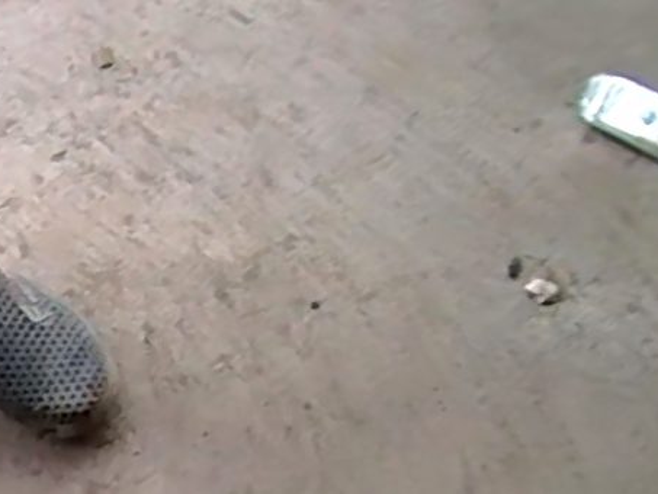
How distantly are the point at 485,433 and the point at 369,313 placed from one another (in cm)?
14.3

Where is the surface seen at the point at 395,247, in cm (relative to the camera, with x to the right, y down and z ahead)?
(6.2, 0.1, 85.5)

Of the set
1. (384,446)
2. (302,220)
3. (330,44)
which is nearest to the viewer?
(384,446)

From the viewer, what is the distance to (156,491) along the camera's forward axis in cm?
75.6

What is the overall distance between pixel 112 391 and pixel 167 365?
2.07 inches

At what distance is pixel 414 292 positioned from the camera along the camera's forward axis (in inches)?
32.43

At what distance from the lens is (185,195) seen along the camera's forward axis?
872 mm

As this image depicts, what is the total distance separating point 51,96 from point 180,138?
5.65 inches

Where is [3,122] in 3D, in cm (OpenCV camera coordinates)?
(-32.3, -12.3, 90.4)

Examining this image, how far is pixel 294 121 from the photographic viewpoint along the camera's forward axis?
2.970 ft

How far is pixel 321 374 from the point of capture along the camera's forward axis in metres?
0.799

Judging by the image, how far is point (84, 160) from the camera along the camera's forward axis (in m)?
0.894

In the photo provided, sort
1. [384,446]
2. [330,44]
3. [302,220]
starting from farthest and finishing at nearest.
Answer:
[330,44]
[302,220]
[384,446]

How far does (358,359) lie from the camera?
0.803 m

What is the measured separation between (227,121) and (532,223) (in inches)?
12.35

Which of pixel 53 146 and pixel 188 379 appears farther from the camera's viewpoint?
pixel 53 146

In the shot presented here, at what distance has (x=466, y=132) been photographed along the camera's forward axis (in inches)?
35.57

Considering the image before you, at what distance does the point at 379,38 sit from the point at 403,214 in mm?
194

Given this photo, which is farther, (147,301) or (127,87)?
(127,87)

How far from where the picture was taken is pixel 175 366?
0.798 meters

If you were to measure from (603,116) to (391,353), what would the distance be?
0.312 metres

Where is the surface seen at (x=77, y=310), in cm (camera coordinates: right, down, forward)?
(-22.7, 5.7, 82.4)

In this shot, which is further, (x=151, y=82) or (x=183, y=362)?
(x=151, y=82)
